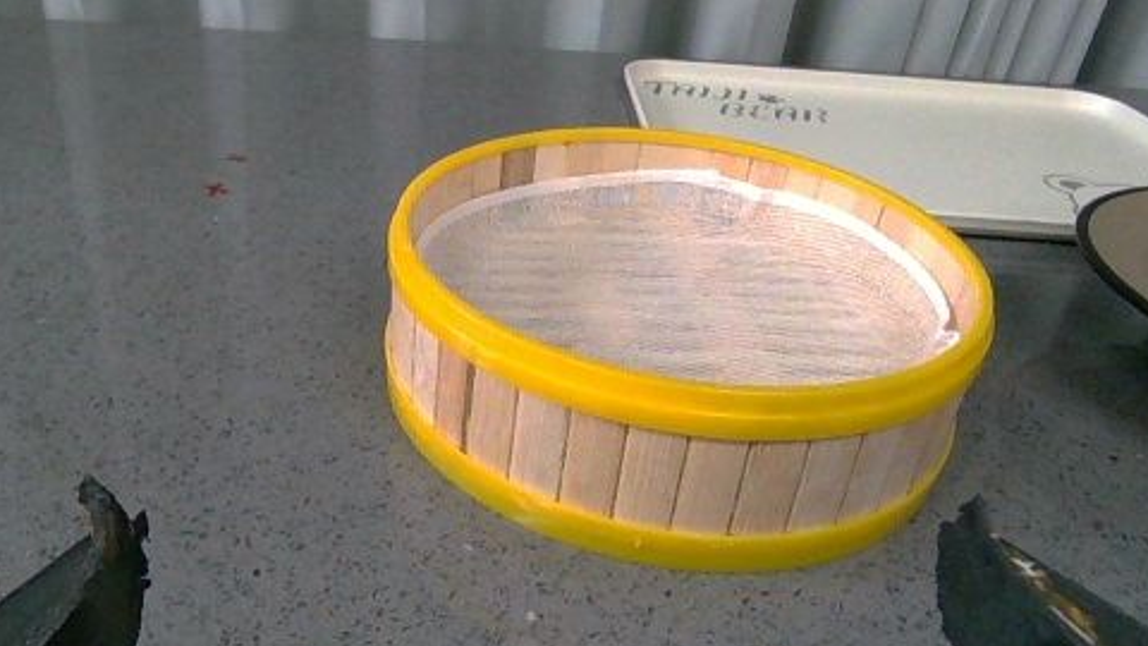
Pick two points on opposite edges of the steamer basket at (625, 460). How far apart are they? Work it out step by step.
Actual size ≈ 18.9 cm
Edge pixels: (392, 287), (957, 410)
Size in pixels = √((957 - 392)² + (410 - 287)²) = 578 px
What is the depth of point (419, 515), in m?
0.316
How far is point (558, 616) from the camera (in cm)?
28.3
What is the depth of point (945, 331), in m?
0.350
